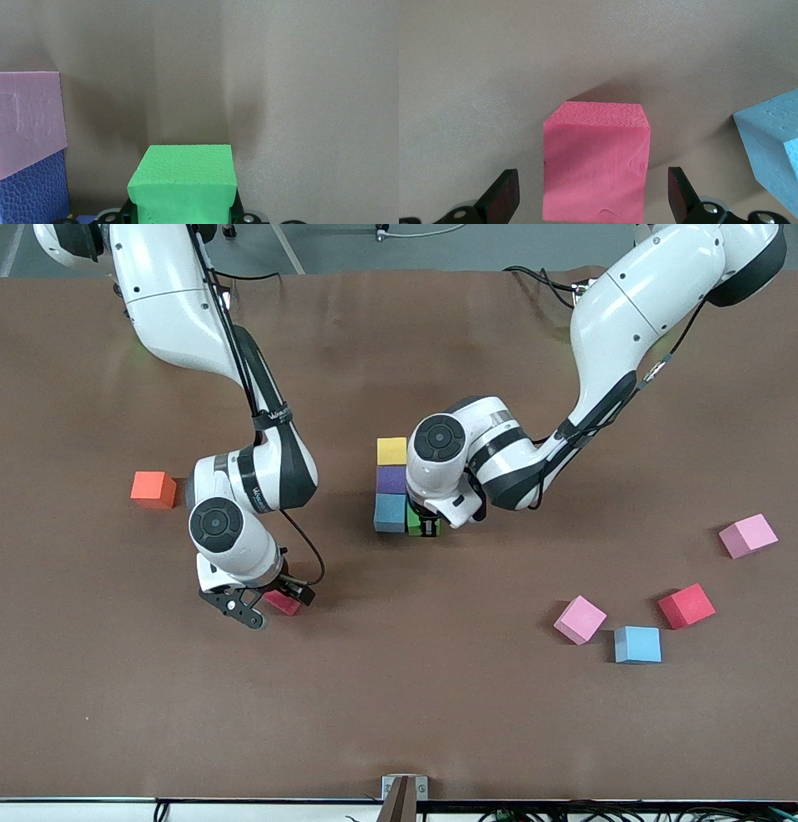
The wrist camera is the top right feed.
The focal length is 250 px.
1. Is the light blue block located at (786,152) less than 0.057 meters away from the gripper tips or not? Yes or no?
no
